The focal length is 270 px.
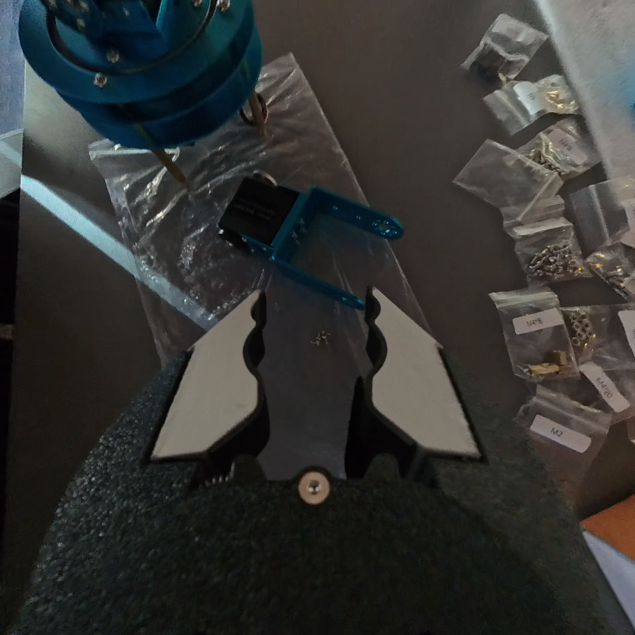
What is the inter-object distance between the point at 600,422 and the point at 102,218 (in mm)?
357

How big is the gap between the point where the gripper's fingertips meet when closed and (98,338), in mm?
161

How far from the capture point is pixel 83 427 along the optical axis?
178 millimetres

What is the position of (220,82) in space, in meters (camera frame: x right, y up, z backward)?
(-0.049, 0.119, -0.135)

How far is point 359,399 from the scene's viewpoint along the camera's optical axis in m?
0.170

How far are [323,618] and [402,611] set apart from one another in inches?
0.44

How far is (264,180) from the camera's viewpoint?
179 mm

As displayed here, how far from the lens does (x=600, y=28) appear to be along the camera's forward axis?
199mm

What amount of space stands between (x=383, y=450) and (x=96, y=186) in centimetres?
27.2

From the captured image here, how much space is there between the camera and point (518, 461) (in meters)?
0.059

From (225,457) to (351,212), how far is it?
158mm

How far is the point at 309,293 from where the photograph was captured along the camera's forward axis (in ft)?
0.603

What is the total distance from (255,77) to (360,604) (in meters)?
0.213

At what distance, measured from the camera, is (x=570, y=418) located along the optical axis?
15.6 cm

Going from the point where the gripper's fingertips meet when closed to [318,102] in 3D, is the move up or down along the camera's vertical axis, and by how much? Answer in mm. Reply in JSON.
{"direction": "up", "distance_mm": 153}

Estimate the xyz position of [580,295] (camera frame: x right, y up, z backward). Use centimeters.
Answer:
(17.1, 1.4, -17.3)

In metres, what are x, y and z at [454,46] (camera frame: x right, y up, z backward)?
(0.108, 0.212, -0.209)

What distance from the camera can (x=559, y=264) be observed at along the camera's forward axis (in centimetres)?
17.2

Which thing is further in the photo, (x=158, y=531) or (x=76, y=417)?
(x=76, y=417)

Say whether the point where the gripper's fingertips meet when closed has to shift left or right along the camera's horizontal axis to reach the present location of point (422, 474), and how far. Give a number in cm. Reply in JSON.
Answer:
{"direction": "right", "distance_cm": 2.6}

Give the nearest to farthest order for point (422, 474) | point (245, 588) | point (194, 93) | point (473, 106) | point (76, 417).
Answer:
point (245, 588) < point (422, 474) < point (194, 93) < point (76, 417) < point (473, 106)

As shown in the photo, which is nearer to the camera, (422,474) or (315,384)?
(422,474)

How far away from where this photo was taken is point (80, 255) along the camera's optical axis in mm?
199

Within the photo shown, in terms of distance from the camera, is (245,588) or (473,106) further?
(473,106)

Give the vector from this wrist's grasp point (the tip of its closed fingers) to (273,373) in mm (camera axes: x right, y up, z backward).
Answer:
(-28, -52, -24)

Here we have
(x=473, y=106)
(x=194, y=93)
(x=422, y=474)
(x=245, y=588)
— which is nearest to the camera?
(x=245, y=588)

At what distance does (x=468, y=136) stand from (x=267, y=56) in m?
0.173
